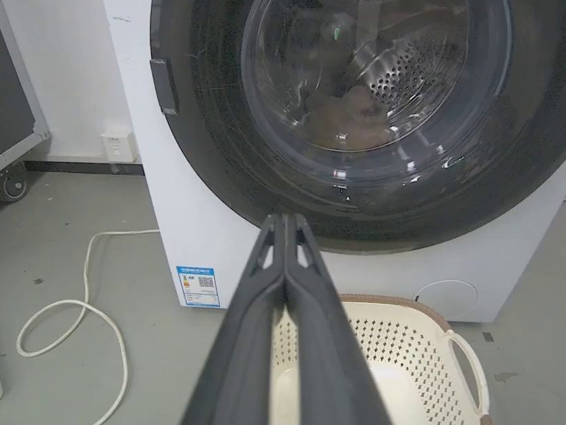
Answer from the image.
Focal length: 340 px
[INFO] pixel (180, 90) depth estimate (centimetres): 38.5
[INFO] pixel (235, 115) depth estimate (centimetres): 42.2
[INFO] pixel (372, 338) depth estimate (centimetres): 57.2
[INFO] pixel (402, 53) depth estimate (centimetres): 40.7
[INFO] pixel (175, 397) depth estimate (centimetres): 56.4
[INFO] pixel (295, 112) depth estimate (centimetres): 45.9
